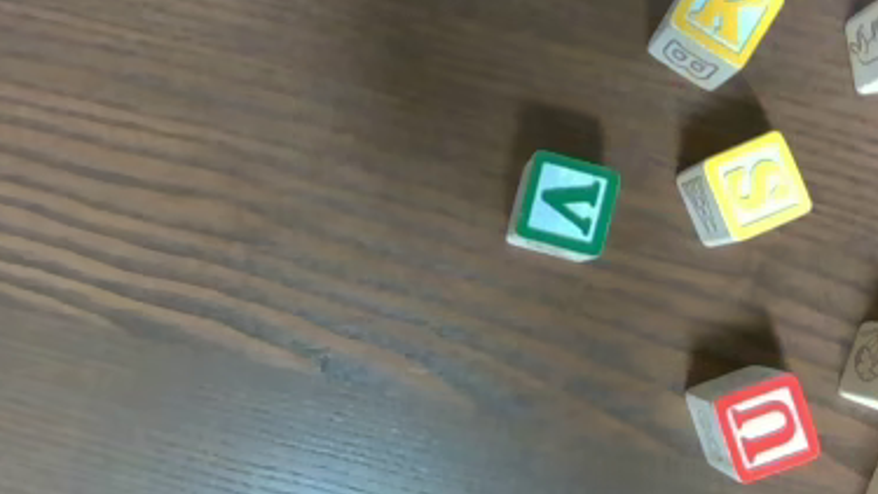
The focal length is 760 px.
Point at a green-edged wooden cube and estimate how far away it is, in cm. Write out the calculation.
Location: (570, 186)
Edges: (553, 253), (576, 160)
Apparent size = √((576 - 553)² + (253 - 160)²) = 96 px
True size ≈ 3.2 cm
Depth = focal length · true size / apparent size = 760 · 3.2 / 96 = 25.3 cm
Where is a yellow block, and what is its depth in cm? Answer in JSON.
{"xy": [726, 10], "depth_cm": 26.0}
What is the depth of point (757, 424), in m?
0.257
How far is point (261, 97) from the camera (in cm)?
28.6
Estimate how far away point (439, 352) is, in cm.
28.5
